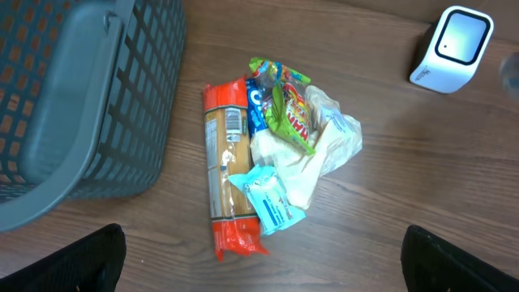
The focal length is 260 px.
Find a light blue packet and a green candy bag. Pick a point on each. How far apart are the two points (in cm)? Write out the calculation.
Light blue packet: pixel (268, 199), depth ≈ 39.8 cm
Green candy bag: pixel (289, 109), depth ≈ 39.8 cm
Difference in the image plane ≈ 13.8 cm
Depth difference = 39.8 - 39.8 = 0.0 cm
Straight-line distance = √(difference in the image plane² + depth difference²) = √(13.8² + 0.0²) = 13.8 cm
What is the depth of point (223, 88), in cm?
45.4
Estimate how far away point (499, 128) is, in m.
0.49
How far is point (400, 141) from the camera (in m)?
0.48
